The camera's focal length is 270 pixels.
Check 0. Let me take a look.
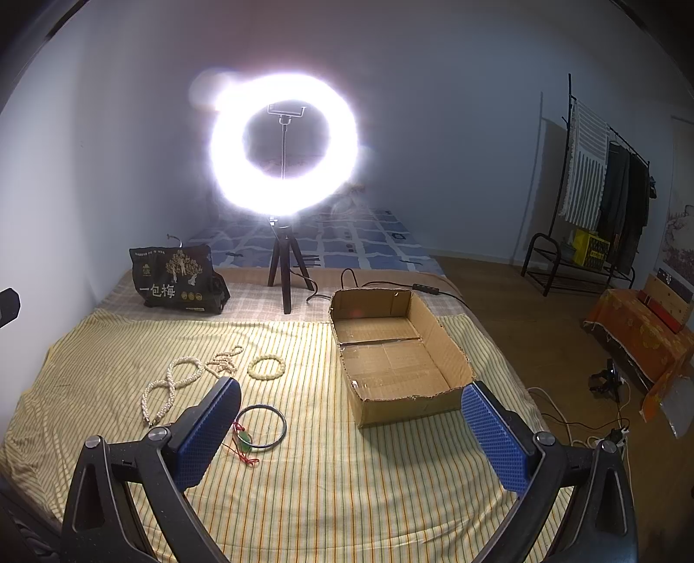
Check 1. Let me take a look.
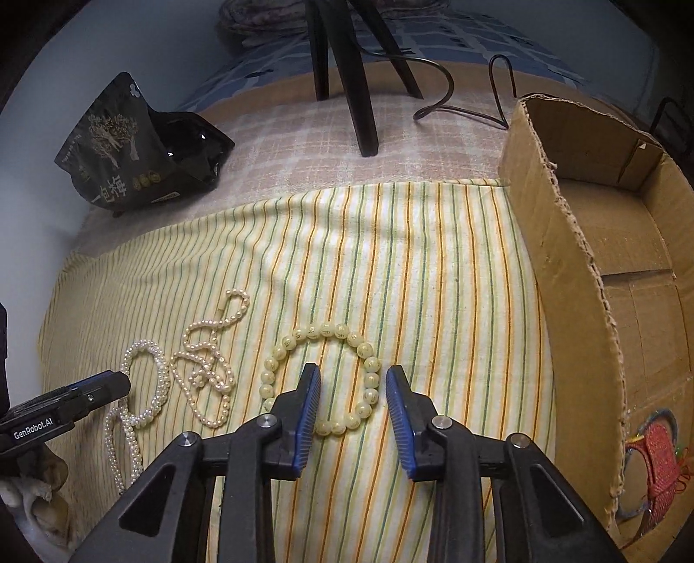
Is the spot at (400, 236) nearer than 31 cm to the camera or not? Yep
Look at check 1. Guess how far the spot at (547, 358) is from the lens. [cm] Approximately 10.4 cm.
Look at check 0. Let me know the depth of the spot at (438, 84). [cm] It's about 128.9 cm away.
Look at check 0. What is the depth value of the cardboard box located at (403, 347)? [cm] Approximately 46.4 cm.
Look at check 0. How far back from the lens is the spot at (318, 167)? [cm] Roughly 45.2 cm from the viewpoint.
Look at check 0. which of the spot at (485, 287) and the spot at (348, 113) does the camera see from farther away That would be the spot at (485, 287).
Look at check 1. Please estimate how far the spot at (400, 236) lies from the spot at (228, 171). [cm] Roughly 18.0 cm in a straight line.
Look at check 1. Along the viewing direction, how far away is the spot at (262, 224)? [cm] It's 16.7 cm away.
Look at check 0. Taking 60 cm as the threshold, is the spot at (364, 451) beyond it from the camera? Nope
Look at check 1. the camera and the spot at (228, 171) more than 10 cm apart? Yep
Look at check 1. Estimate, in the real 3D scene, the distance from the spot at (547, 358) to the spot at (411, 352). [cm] 7.2 cm
